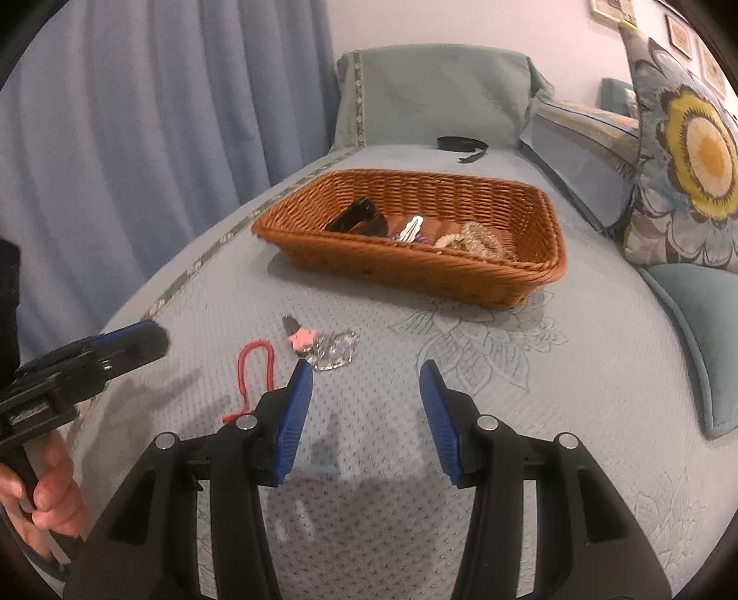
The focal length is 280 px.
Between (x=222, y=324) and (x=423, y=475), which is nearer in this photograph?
(x=423, y=475)

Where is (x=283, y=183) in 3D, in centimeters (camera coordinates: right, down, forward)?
(-21.8, -30.0, 67.1)

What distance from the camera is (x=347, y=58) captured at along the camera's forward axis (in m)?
0.877

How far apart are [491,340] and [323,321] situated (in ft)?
0.457

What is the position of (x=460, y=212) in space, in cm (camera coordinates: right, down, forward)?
(11.4, -10.8, 32.7)

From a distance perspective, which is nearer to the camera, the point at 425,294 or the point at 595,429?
the point at 595,429

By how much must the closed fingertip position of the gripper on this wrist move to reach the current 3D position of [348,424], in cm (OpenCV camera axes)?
(-1.3, 4.2, 3.7)

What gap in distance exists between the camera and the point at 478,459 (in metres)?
0.065

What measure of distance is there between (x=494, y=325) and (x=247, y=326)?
0.216 meters

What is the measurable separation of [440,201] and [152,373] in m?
0.377

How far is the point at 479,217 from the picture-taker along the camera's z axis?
0.319 m

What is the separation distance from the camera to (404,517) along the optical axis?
0.118 metres

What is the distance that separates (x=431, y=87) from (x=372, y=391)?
3.667 ft

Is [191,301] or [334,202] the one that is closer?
[191,301]

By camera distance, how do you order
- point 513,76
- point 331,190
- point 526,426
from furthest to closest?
1. point 513,76
2. point 331,190
3. point 526,426

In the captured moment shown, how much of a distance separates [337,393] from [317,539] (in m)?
0.100

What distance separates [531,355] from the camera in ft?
0.616

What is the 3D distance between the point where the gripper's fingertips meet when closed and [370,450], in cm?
5.7

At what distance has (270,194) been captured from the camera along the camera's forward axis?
1.960 ft

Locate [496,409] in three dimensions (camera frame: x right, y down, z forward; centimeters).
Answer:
(8.3, 7.0, 16.0)

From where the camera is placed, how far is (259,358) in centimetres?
21.6

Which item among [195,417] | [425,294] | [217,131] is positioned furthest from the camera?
[217,131]

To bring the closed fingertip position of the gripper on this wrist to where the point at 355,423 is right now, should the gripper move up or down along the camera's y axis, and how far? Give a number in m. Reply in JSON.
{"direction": "down", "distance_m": 0.041}

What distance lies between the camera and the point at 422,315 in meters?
0.233

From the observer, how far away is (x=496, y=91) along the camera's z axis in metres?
0.773

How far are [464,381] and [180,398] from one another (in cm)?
22.4

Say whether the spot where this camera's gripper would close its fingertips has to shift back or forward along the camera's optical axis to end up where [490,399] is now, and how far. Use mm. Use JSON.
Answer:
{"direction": "forward", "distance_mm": 37}
